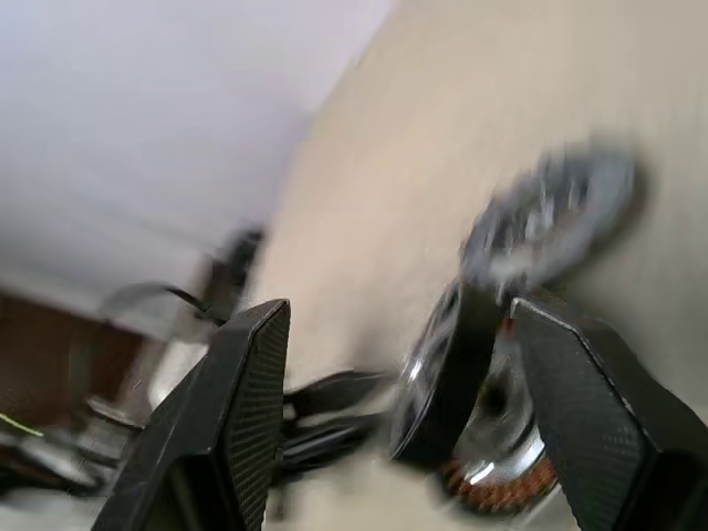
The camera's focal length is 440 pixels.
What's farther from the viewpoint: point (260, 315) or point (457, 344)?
point (457, 344)

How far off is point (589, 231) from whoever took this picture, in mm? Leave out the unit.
167

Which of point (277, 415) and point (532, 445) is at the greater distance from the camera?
point (532, 445)

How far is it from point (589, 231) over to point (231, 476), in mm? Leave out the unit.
158

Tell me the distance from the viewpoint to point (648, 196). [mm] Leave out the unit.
161

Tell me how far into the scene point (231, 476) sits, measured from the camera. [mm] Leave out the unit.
62

